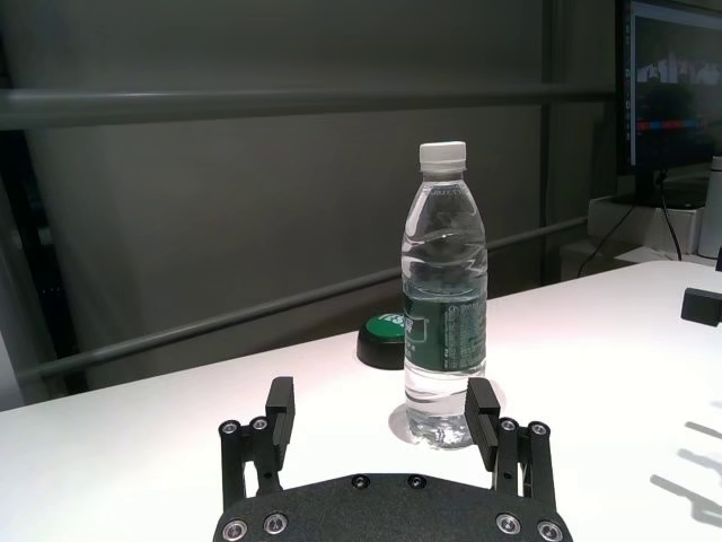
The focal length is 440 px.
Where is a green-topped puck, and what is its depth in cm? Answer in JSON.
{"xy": [379, 344], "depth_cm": 45.9}
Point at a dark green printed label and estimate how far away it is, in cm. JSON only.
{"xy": [445, 332], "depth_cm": 30.7}
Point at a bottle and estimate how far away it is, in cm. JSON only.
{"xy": [445, 237], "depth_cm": 29.4}
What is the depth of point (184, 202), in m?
0.857
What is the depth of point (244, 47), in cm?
85.6
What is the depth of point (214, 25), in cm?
82.0
